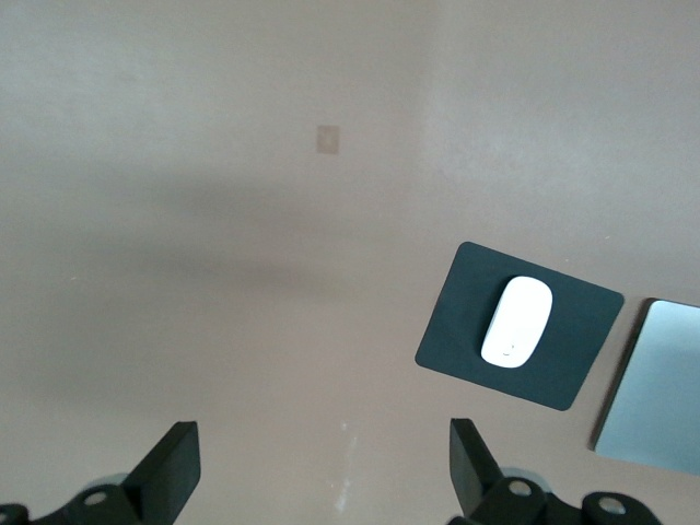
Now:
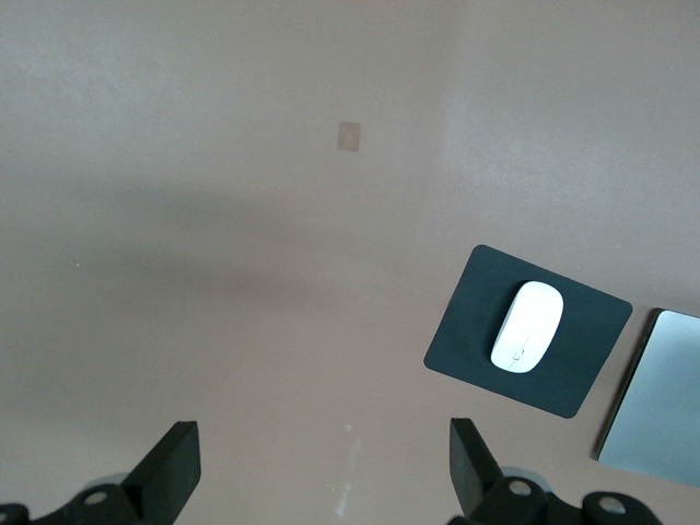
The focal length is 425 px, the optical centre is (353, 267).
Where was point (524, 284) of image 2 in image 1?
[512, 280]
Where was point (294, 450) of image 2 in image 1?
[292, 448]
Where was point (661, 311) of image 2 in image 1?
[653, 300]
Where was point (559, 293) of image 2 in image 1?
[548, 287]
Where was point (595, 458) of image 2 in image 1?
[591, 449]
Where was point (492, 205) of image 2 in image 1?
[476, 201]
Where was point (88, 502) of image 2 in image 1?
on the gripper
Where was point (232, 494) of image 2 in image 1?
[234, 493]
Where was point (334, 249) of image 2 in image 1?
[319, 252]
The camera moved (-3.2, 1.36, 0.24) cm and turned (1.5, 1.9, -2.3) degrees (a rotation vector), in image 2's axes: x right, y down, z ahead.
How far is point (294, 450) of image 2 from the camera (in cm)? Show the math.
In image 1: (292, 448)
Lens distortion: small
With the camera's turn undone = (292, 448) rotated by (-1.5, -1.9, 2.3) degrees = (269, 459)
Shift in x = 269 - 294 = -25 px
Pixels from centre = 269 - 353 = -84 px
Depth = (focal length * move right - pixels from centre * move ahead) / shift = (425 * (-3.2) - (-84) * 0.24) / (-25) = (-1360 - (-20.16)) / (-25) = -1339.84 / (-25) = 53.6 cm
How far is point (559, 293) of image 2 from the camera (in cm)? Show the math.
In image 1: (548, 287)
Lens distortion: small
With the camera's turn undone = (548, 287) rotated by (-1.5, -1.9, 2.3) degrees = (530, 305)
Shift in x = 530 - 559 = -29 px
Pixels from centre = 530 - 353 = 177 px
Depth = (focal length * move right - pixels from centre * move ahead) / shift = (425 * (-3.2) - 177 * 0.24) / (-29) = (-1360 - 42.48) / (-29) = -1402.48 / (-29) = 48.4 cm
